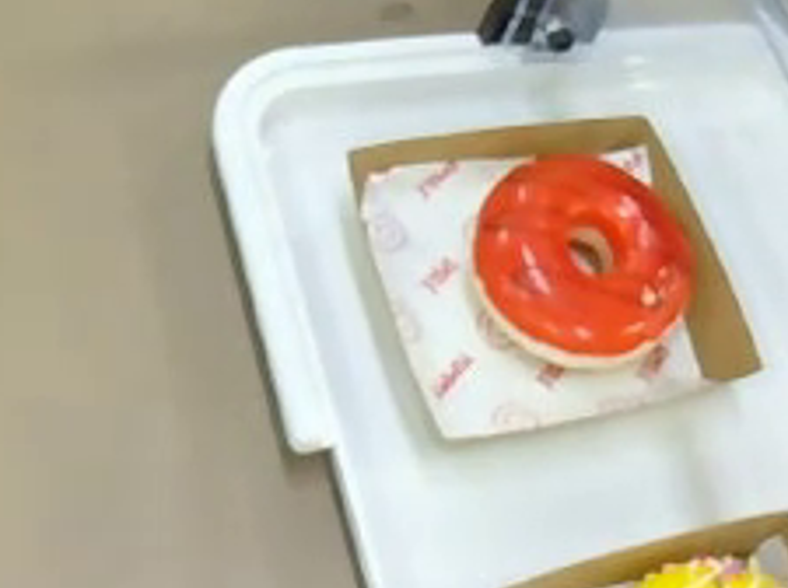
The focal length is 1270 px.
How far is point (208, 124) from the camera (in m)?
0.54
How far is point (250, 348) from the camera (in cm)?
49.3
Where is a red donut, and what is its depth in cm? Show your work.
Position in the image: (586, 274)
Opposite edges: (499, 182), (655, 338)
Span in the image = √((655 − 499)² + (338 − 182)²) = 221 px
Real span ≈ 8.8 cm
Distance = focal length × real span ÷ span in the image = 1270 × 8.8 ÷ 221 = 50.6 cm
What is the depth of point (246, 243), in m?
0.48
